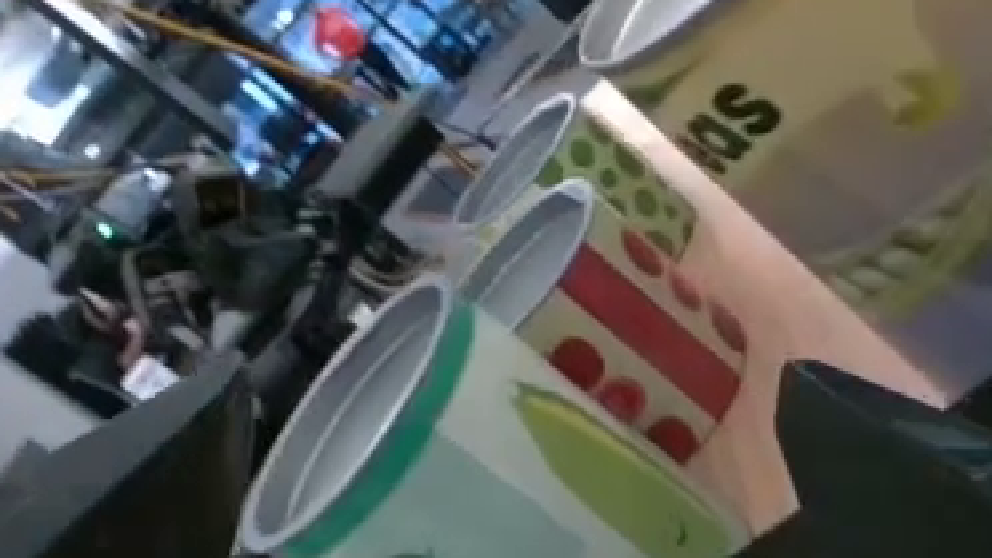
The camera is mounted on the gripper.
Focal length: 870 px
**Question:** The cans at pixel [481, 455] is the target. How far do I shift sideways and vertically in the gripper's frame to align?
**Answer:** 5 mm left, 33 mm down

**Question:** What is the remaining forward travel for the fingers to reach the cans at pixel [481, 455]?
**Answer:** approx. 34 mm

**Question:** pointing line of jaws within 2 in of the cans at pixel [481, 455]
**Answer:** yes

